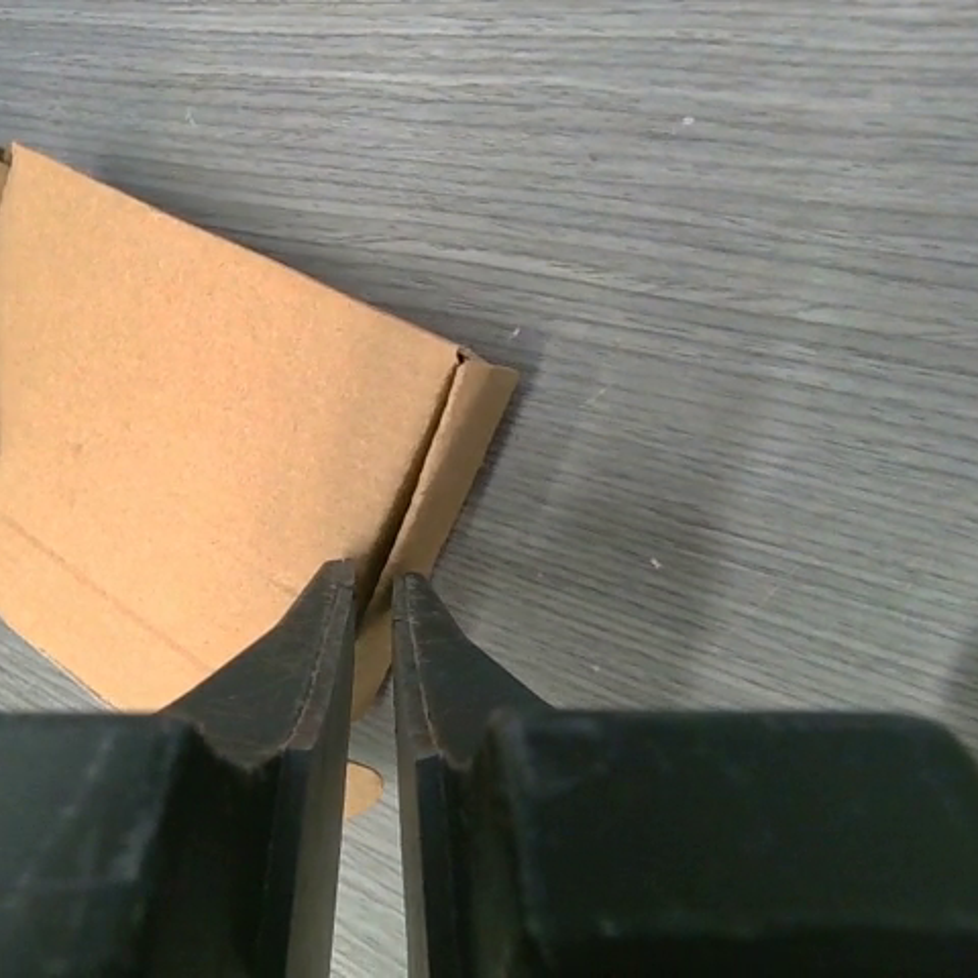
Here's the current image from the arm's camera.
Only counting the approach direction, the box at (180, 428) is forward of the fingertip plane by 3.3 cm.
The left/right gap between the gripper fingers and the box at (180, 428) measures 4.0 cm left.
